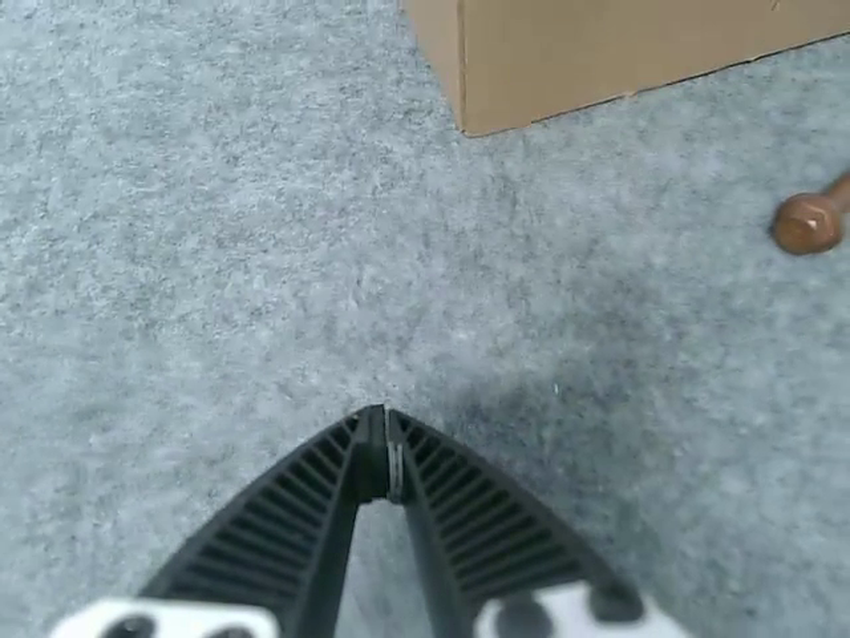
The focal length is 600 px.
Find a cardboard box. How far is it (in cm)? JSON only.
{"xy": [518, 63], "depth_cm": 20.6}
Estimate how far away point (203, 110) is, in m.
0.25
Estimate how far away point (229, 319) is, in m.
0.20
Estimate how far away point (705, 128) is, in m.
0.23
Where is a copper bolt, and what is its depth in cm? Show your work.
Position in the image: (806, 226)
Edge pixels: (806, 193), (830, 248)
Apparent size = √((830 - 806)² + (248 - 193)²) = 60 px
Physical size ≈ 1.9 cm
Depth = focal length · physical size / apparent size = 600 · 1.9 / 60 = 19.0 cm
